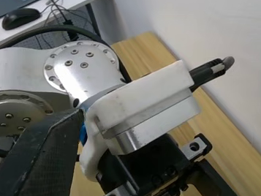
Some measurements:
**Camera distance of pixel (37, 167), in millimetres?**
Its depth is about 70 mm.

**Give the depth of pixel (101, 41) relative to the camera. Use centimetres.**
It's about 24.7 cm away.

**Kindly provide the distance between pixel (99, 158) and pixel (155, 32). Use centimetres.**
46.2 cm or so.

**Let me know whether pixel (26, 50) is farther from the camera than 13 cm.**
Yes.

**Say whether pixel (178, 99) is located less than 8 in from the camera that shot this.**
Yes.

